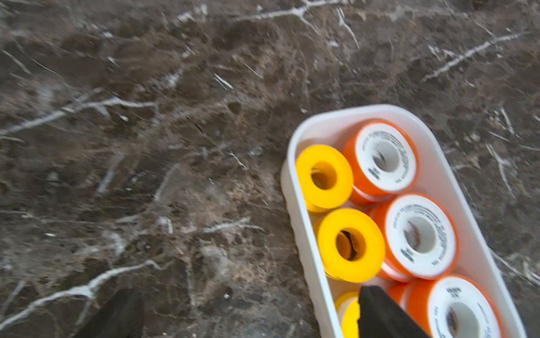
### Estimate, in the real 3D scene, the distance from the point at (232, 280) to the spools at (328, 243). (Unit: centimetres) A rough figure will do. Leave out the unit.
10

### What is the depth value of the point at (447, 10), in centimetres? A rough figure will do. Leave out the unit.
48

### How far does the camera sit from the spools at (328, 243), in centimetres? A rough figure will do. Leave out the unit.
27

### depth of the point at (470, 142)
(Unit: centimetres) A rough figure will do. Leave out the unit.
41

### How distant is the point at (498, 30) from the point at (470, 142), in centimetres? A rough figure will do. Leave out the unit.
24

### how far is the point at (79, 304) from the point at (126, 301) in real life
(Unit: centimetres) A rough figure will do. Leave out the unit.
21

### Order the point at (232, 280) and the point at (498, 30) by distance to the camera: which is closest?
point at (232, 280)

### Does the point at (345, 226) appear deeper in the image than the point at (126, 301)? Return a boolean.
true

